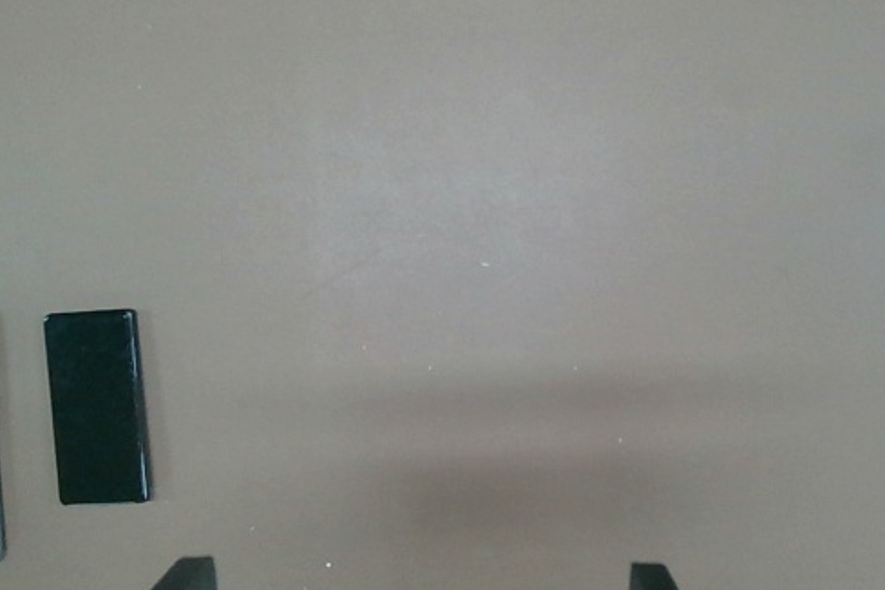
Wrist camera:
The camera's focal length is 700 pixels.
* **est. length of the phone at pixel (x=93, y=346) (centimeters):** 15.4
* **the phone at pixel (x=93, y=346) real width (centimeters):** 7.5
